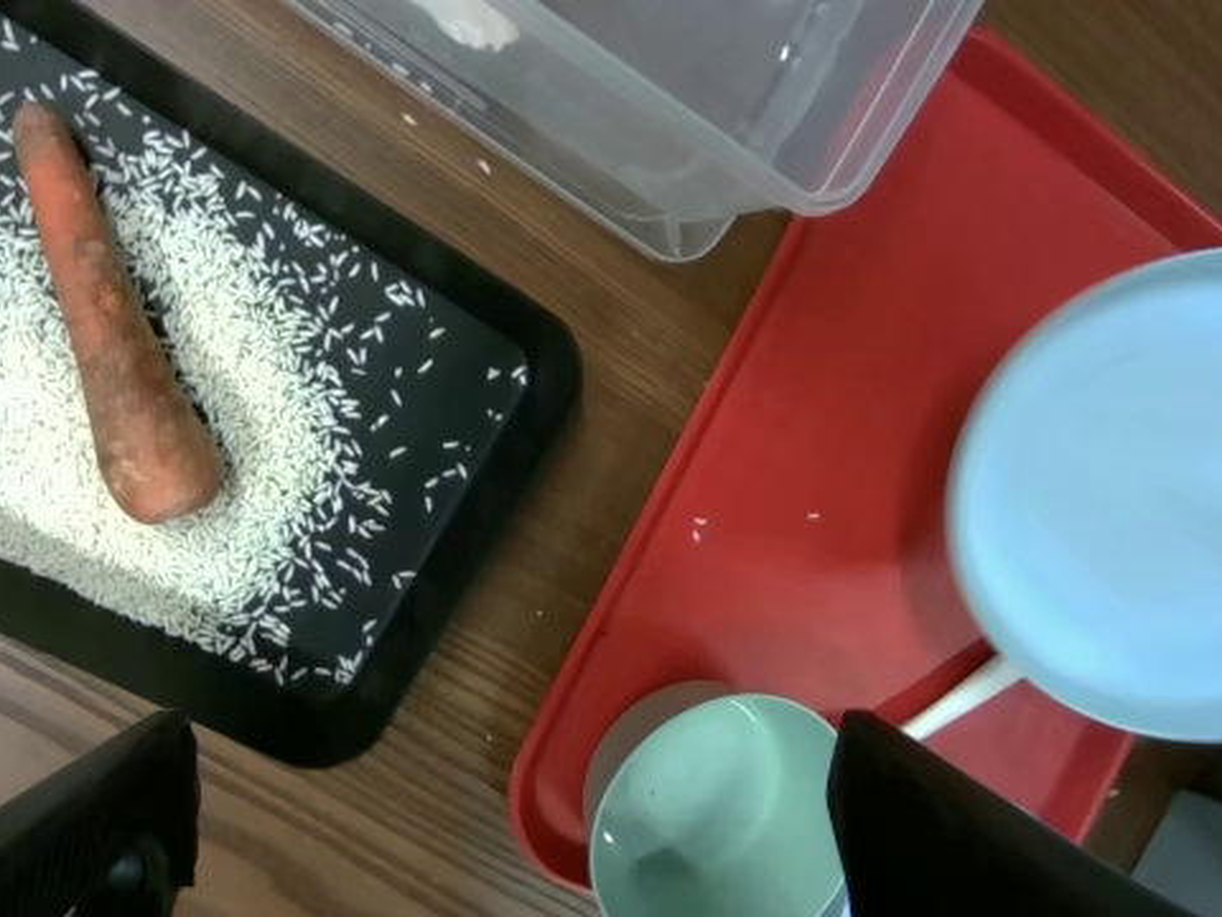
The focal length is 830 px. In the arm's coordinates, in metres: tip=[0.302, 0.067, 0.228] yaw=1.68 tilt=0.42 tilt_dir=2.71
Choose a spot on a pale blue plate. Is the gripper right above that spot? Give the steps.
Pale blue plate: at (1144, 457)
Going straight down, the gripper lands at: (383, 489)
Gap right in the picture ~ 0.294 m
Gap up in the picture ~ 0.016 m
Picture right, in the arm's axes = (cos(yaw), sin(yaw)) = (cos(1.68), sin(1.68)) = (-0.109, 0.994)
Picture up, in the arm's axes = (-sin(yaw), cos(yaw)) = (-0.994, -0.109)
Move = gap right * picture right + gap up * picture up = 0.294 * (-0.109, 0.994) + 0.016 * (-0.994, -0.109) = (-0.048, 0.290) m
Target = tip + move = (0.302, 0.067) + (-0.048, 0.290) = (0.254, 0.357) m
Length of the move = sqrt((-0.048)**2 + 0.290**2) = 0.294 m
Lined up (within 0.02 m)? 0.294 >= 0.02, so no
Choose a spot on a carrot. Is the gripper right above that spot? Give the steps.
Carrot: at (154, 444)
Going straight down, the gripper lands at: (383, 489)
Gap right in the picture ~ -0.077 m
Gap up in the picture ~ 0.022 m
Picture right, in the arm's axes = (cos(yaw), sin(yaw)) = (cos(1.68), sin(1.68)) = (-0.109, 0.994)
Picture up, in the arm's axes = (-sin(yaw), cos(yaw)) = (-0.994, -0.109)
Move = gap right * picture right + gap up * picture up = -0.077 * (-0.109, 0.994) + 0.022 * (-0.994, -0.109) = (-0.013, -0.079) m
Target = tip + move = (0.302, 0.067) + (-0.013, -0.079) = (0.289, -0.012) m
Length of the move = sqrt((-0.013)**2 + (-0.079)**2) = 0.080 m
Lined up (within 0.02 m)? 0.080 >= 0.02, so no
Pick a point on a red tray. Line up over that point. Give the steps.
Red tray: at (787, 599)
Going straight down, the gripper lands at: (383, 489)
Gap right in the picture ~ 0.181 m
Gap up in the picture ~ -0.054 m
Picture right, in the arm's axes = (cos(yaw), sin(yaw)) = (cos(1.68), sin(1.68)) = (-0.109, 0.994)
Picture up, in the arm's axes = (-sin(yaw), cos(yaw)) = (-0.994, -0.109)
Move = gap right * picture right + gap up * picture up = 0.181 * (-0.109, 0.994) + (-0.054) * (-0.994, -0.109) = (0.034, 0.186) m
Target = tip + move = (0.302, 0.067) + (0.034, 0.186) = (0.336, 0.253) m
Length of the move = sqrt(0.034**2 + 0.186**2) = 0.189 m
Lined up already (within 0.02 m)? 0.189 >= 0.02, so no
